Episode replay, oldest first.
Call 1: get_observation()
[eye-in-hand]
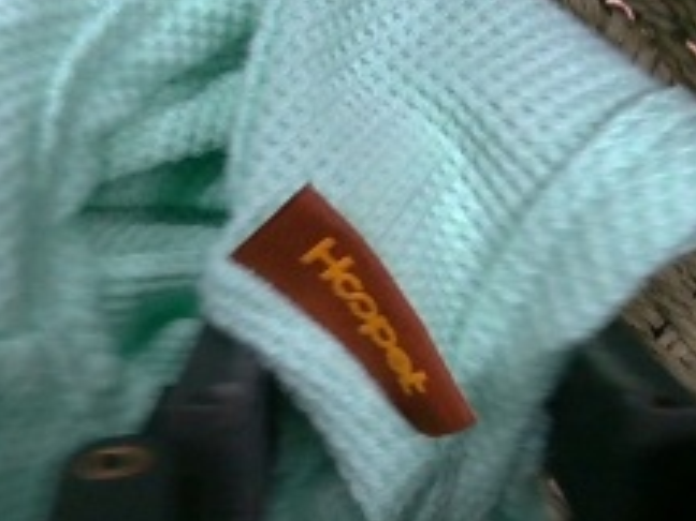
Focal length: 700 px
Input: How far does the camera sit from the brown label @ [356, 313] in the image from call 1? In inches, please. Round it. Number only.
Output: 4
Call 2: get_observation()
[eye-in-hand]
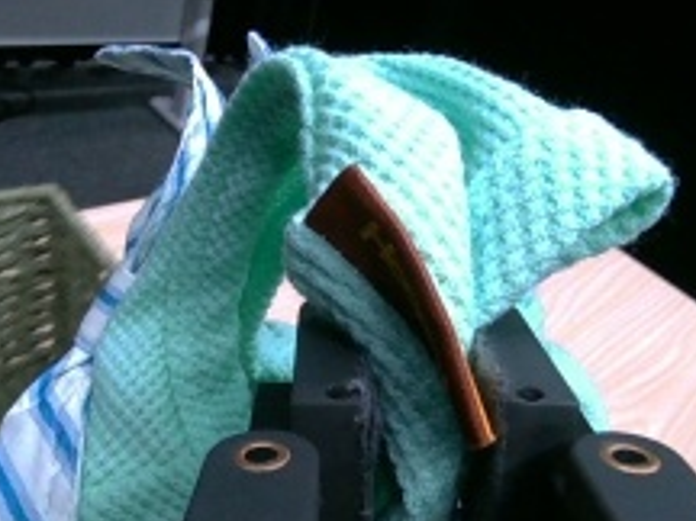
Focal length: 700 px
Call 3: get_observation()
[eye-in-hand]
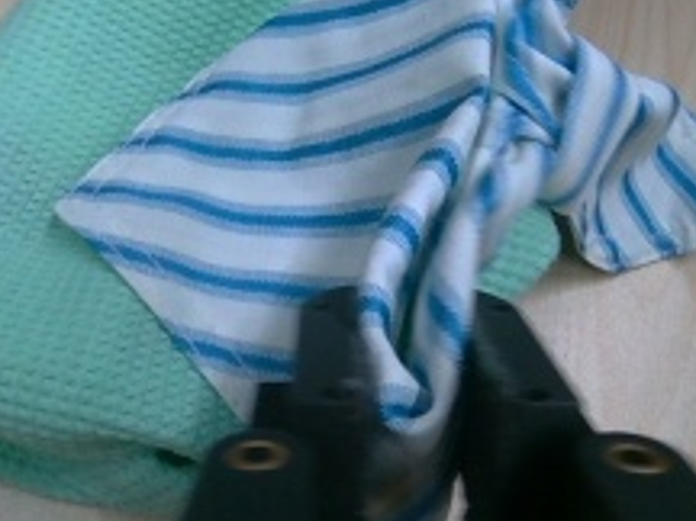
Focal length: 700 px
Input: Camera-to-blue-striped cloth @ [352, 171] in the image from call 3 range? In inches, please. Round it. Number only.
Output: 5
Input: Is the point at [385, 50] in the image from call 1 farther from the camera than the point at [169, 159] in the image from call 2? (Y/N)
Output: N.
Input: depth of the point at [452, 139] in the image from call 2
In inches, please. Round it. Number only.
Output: 4
